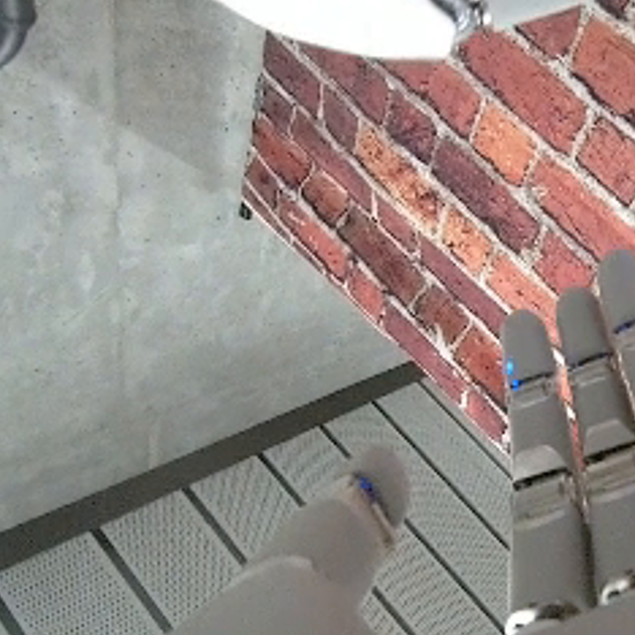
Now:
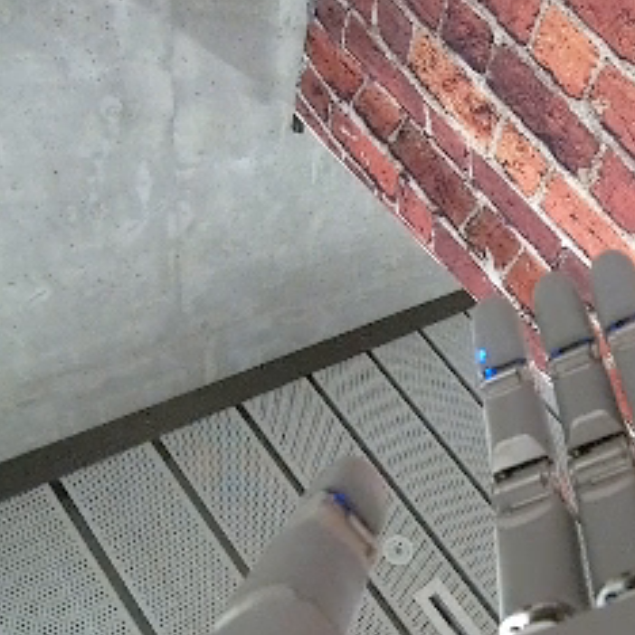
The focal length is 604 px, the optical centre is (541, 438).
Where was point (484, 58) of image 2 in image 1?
[428, 149]
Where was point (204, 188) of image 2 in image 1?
[150, 275]
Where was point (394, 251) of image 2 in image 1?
[345, 325]
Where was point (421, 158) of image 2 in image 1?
[370, 241]
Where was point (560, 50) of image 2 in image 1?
[500, 142]
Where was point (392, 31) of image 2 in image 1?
[338, 125]
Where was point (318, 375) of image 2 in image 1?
[270, 453]
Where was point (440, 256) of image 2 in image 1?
[391, 332]
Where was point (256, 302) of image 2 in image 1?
[203, 383]
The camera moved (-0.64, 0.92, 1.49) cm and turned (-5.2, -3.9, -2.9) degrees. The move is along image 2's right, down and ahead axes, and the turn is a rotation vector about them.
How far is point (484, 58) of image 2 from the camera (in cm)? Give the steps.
In image 1: (428, 149)
Lens distortion: small, but non-square pixels can throw off triangulation
Estimated depth: about 76.8 cm
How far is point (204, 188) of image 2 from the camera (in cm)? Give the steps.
In image 1: (150, 275)
Lens distortion: small, but non-square pixels can throw off triangulation
Estimated depth: about 112.8 cm
